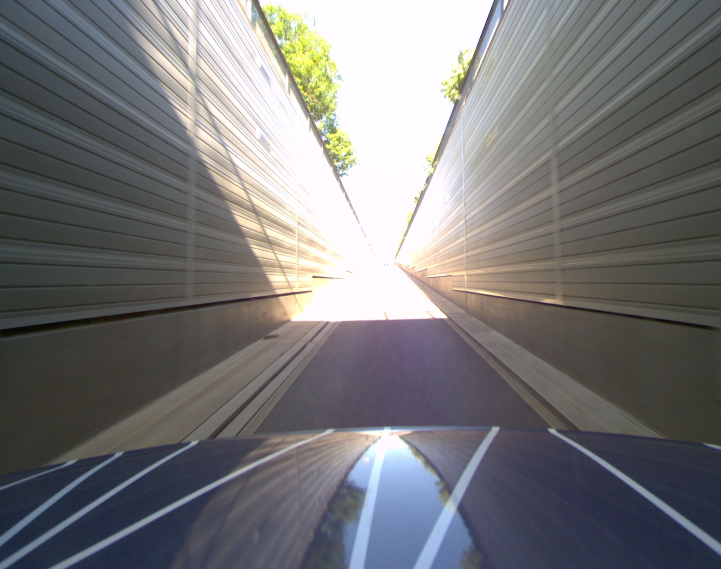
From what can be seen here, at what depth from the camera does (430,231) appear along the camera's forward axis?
52.9 ft

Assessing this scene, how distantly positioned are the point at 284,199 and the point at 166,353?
203 inches

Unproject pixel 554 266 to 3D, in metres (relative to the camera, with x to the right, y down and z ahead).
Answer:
(2.59, -0.24, 4.03)

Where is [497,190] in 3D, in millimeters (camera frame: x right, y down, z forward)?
(2749, -1884, 6089)

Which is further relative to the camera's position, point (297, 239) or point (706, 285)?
point (297, 239)

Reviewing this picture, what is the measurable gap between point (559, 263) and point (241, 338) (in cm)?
526

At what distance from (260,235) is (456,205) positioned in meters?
6.13

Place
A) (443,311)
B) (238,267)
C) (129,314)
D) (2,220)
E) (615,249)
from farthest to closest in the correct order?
(443,311), (238,267), (129,314), (615,249), (2,220)

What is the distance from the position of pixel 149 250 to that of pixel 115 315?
0.80 meters

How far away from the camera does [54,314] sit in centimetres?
280

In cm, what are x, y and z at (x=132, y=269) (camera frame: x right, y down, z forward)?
(-235, -16, 356)

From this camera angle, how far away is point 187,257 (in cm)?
444

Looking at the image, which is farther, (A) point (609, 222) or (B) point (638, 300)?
(A) point (609, 222)

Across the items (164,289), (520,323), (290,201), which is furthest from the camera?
(290,201)

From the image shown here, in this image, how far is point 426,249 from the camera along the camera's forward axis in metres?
18.2

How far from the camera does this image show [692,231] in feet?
6.83

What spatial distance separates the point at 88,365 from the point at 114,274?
850 mm

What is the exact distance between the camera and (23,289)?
2.57 meters

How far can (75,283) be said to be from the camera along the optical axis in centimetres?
297

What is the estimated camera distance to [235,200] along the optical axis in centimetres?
564

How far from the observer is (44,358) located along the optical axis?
108 inches

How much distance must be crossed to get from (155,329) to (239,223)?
250 cm

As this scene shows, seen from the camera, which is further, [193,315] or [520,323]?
[520,323]
